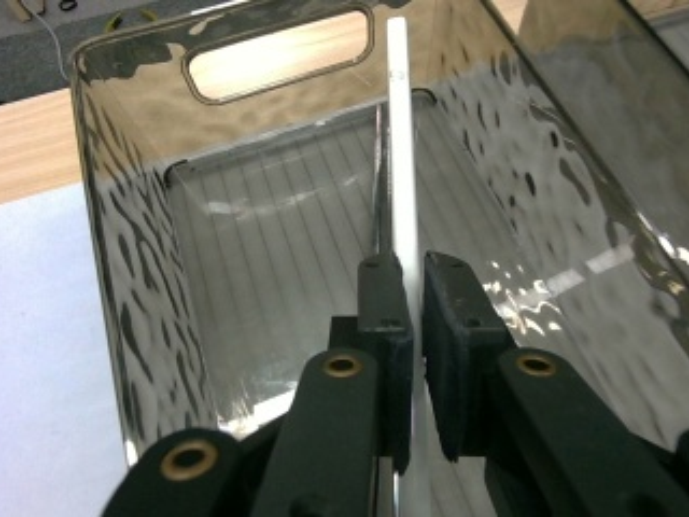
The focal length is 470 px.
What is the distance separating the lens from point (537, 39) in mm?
230

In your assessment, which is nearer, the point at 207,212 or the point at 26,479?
the point at 26,479

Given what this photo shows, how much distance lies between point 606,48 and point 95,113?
0.659ft

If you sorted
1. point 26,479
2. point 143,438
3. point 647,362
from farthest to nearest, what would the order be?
point 26,479
point 647,362
point 143,438

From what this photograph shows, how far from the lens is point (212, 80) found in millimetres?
212

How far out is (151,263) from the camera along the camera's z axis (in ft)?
0.582

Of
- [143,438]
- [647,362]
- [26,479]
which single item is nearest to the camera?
[143,438]

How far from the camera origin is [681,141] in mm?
161

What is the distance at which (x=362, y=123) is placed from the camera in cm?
24.8

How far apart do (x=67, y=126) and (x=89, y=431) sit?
7.43 inches

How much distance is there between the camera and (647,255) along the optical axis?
0.134 meters

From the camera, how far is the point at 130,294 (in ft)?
0.480

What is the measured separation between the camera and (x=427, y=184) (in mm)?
228

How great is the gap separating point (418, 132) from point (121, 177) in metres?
0.141

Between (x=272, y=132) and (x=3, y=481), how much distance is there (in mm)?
189

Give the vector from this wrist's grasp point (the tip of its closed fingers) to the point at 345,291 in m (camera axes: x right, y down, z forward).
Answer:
(-0.016, 0.007, 0.095)

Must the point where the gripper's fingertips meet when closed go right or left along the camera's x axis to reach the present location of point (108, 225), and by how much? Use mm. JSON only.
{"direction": "left", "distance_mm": 90}

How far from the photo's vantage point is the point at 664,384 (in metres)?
0.144

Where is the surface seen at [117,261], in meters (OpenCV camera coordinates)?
(-0.069, 0.001, 0.146)

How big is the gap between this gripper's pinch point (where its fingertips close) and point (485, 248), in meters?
0.110

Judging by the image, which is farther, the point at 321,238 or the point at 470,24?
the point at 321,238

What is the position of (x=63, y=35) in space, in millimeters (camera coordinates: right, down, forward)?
(-749, -597, 1288)

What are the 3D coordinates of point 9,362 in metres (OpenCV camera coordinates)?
(-0.143, 0.045, 0.207)

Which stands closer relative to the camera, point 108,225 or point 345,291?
point 108,225

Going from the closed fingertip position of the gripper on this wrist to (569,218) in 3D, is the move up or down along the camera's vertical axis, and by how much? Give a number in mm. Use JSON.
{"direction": "up", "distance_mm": 22}

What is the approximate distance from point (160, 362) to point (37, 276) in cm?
11.5

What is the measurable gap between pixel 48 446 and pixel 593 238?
8.70 inches
